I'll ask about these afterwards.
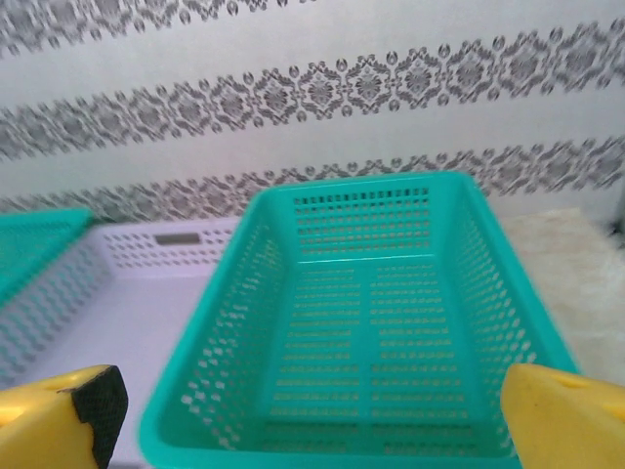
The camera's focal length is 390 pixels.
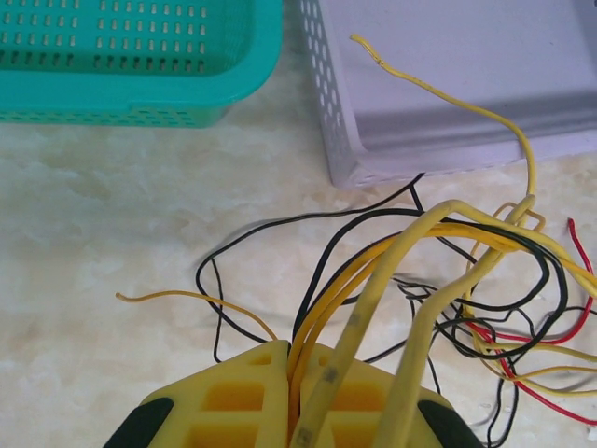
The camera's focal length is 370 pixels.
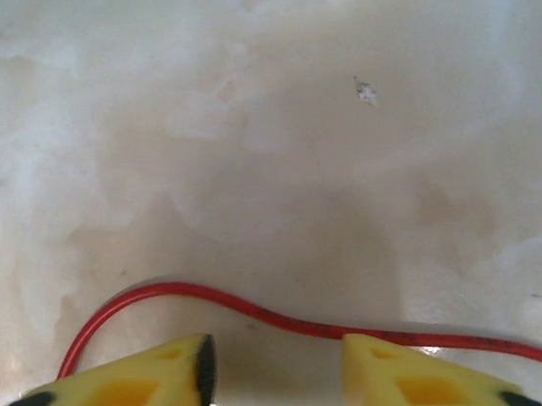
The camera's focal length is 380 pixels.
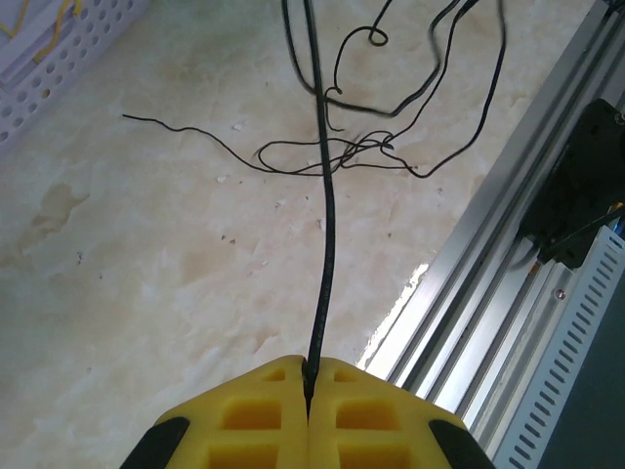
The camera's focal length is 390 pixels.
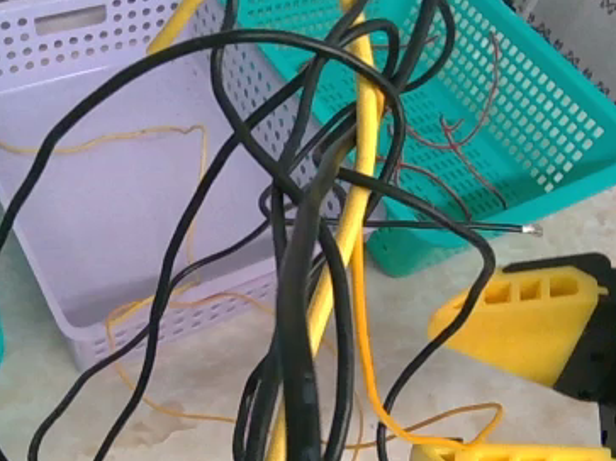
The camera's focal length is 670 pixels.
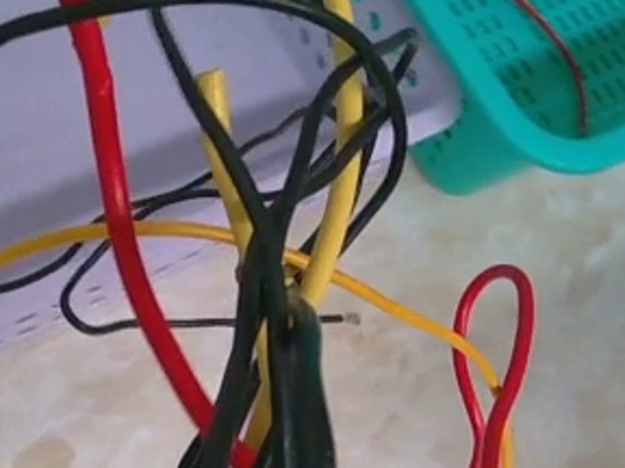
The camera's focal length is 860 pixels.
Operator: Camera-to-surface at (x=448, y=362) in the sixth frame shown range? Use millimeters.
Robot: Estimated at 394 mm.
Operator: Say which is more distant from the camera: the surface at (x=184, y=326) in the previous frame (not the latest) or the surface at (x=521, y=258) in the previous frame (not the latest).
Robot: The surface at (x=521, y=258) in the previous frame (not the latest), by depth.
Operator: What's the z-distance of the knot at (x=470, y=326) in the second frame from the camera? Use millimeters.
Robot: It's 248 mm away.
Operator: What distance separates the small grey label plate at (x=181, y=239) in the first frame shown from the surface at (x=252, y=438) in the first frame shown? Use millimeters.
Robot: About 283 mm.
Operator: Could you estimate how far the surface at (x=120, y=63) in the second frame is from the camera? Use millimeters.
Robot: Looks like 259 mm.
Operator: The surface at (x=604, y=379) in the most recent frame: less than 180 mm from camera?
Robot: No.
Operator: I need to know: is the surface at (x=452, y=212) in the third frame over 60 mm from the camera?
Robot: Yes.
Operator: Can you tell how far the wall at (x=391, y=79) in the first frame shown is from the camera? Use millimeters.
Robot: Around 467 mm.
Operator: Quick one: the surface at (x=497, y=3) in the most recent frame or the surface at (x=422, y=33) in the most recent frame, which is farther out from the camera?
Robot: The surface at (x=497, y=3) in the most recent frame, it's more distant.
